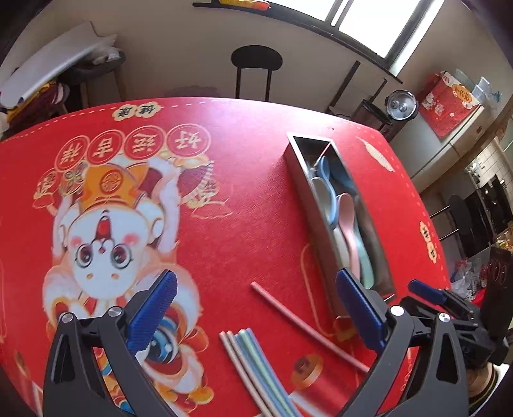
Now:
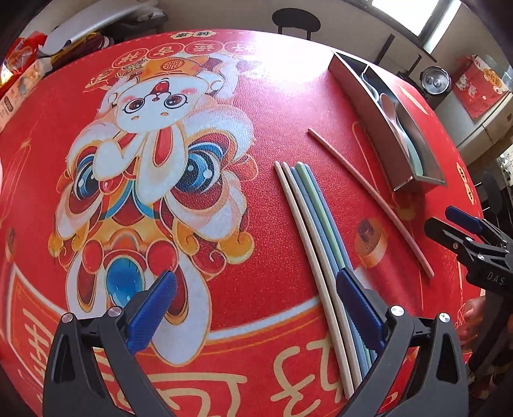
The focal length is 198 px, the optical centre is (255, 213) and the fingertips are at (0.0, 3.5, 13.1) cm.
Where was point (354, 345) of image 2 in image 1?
out of view
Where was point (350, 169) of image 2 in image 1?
[292, 319]
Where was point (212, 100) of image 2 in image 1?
[155, 256]
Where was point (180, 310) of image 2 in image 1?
out of view
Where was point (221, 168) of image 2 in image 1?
[178, 342]
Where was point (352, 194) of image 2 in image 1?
[291, 341]
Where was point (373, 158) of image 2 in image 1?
[318, 287]
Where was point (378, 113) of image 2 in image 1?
[326, 236]
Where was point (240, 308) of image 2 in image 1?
out of view
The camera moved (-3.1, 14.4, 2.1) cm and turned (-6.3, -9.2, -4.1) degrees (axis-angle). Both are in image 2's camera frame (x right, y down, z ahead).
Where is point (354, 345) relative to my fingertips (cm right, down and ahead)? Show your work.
Same point in image 1: out of view, so can't triangulate
Depth by eye: about 11.6 cm
Right of the camera: about 7.8 cm
Down from the camera: about 10.4 cm
From the fingertips = (right, down, depth) - fingertips = (7.8, 10.4, 11.6) - (0.0, 3.5, 13.1) = (7.8, 6.9, -1.5) cm
Is that point where the fingertips would close? no
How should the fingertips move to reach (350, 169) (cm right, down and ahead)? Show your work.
Same point in image 1: (292, 319)
Lens distortion: too large to triangulate
Depth by eye: about 17.9 cm
Right of the camera: about 9.7 cm
Down from the camera: about -4.4 cm
From the fingertips = (right, down, depth) - fingertips = (9.7, -4.4, 17.9) - (0.0, 3.5, 13.1) = (9.7, -7.9, 4.8) cm
Is that point where the fingertips would close? no
